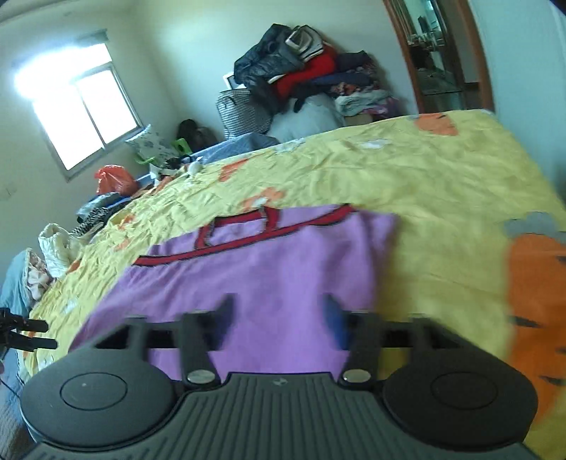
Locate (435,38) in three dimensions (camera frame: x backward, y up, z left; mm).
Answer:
(-2534, 2918, -2268)

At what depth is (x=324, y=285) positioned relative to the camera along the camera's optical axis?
276 mm

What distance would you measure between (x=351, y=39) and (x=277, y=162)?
6.279 ft

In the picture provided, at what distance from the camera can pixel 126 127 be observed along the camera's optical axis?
234.7 cm

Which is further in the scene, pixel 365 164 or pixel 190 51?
pixel 190 51

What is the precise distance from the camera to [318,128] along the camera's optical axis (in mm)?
1844

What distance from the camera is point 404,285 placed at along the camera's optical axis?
23.5 cm

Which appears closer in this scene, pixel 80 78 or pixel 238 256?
pixel 238 256

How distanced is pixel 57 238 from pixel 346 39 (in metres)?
2.420

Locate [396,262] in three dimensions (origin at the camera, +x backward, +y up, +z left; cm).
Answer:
(-26.2, -2.6, -12.3)

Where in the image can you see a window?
(81, 113)

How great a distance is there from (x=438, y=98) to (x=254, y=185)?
335.4 cm

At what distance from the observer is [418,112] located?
1.947 m

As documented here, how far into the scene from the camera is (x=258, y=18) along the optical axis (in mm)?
1869

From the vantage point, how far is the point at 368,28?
1.603 m

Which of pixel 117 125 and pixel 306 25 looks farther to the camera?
pixel 117 125

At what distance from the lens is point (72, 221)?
1.849 m

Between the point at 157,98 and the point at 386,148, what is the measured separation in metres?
3.134
